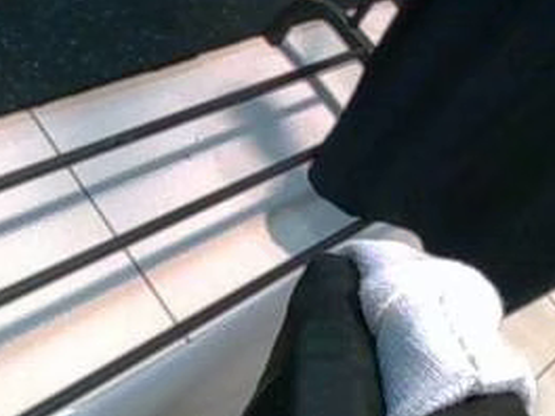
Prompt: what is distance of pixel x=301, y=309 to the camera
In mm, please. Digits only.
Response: 86

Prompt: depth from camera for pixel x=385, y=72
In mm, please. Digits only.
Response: 954

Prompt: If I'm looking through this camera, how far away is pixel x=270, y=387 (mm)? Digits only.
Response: 79

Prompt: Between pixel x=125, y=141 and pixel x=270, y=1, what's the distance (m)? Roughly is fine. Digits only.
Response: 0.40

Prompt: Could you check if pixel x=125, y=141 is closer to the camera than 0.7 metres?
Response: no

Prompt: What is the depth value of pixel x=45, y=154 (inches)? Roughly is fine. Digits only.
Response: 39

